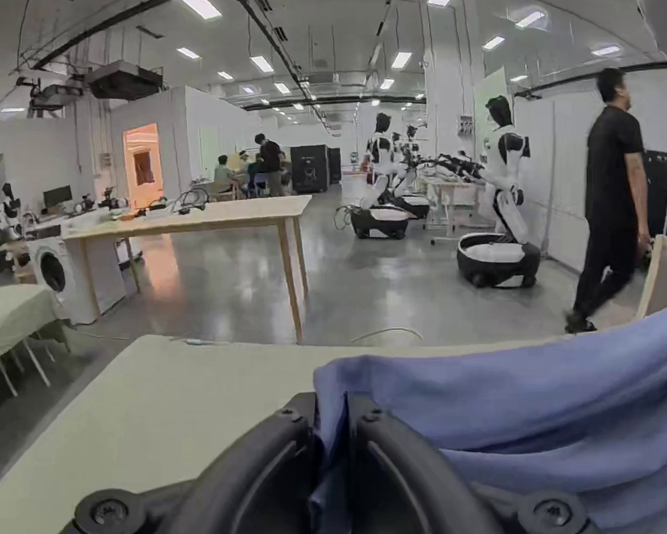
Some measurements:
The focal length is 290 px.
How far back from the lens is the point at (472, 278)?

2.28 m

What is the depth value of the point at (579, 272)?

2.25 m

Looking at this photo, what's the depth of the point at (167, 271)?

3.03 m

Tell me if the point at (292, 118) is beyond 10 m from the camera. (Y/N)

N

I'd like the distance from the camera to the point at (470, 56).

4.27 m

At what distance from the camera does the point at (360, 231) appear?

3.62 m

